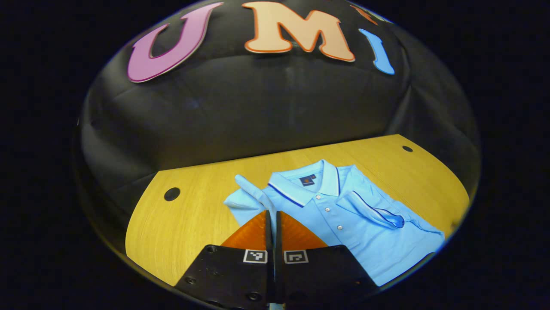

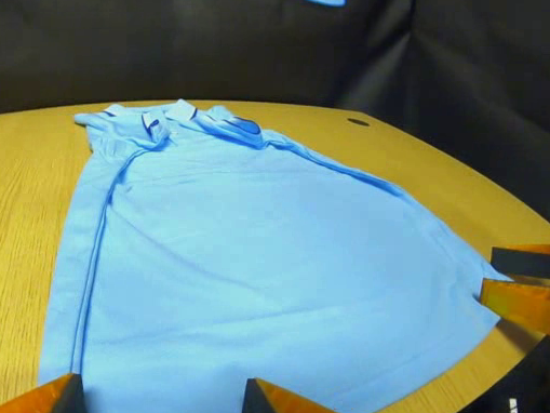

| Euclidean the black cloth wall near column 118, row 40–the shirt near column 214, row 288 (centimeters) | 64.1 |
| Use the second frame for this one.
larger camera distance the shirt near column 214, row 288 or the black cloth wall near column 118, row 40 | black cloth wall |
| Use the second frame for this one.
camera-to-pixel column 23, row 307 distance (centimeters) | 15.1 |
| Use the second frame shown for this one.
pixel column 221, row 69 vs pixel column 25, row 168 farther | pixel column 221, row 69 |
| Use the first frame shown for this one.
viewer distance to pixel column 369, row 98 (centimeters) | 36.1 |
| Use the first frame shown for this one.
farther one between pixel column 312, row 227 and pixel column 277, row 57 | pixel column 277, row 57 |
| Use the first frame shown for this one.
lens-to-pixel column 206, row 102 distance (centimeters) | 28.1 |
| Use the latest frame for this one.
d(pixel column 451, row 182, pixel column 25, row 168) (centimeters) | 61.1 |
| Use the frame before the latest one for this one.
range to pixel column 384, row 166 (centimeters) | 29.8 |
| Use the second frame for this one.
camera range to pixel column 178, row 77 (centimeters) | 69.3 |
